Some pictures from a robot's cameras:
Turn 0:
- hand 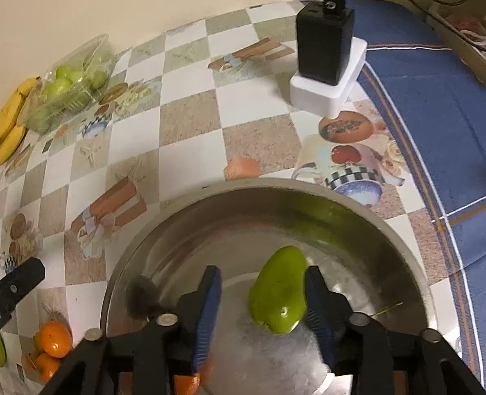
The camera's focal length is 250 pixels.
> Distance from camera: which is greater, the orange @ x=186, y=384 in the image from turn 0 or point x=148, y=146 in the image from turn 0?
point x=148, y=146 in the image from turn 0
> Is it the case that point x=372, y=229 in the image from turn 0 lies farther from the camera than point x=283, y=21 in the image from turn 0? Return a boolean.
False
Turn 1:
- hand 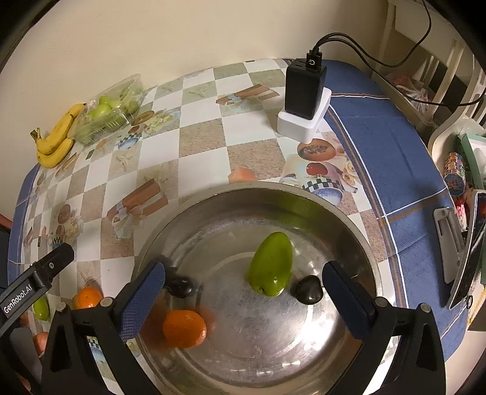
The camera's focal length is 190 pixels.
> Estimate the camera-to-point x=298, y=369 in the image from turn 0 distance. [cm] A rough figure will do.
15
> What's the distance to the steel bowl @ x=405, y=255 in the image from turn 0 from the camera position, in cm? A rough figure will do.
13
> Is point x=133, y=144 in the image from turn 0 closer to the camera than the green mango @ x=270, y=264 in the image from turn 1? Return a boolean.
False
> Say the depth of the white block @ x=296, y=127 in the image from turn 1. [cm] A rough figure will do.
21
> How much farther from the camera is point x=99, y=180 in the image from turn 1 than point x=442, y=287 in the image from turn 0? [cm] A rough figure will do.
10
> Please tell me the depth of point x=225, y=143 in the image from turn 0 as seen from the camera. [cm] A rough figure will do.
23
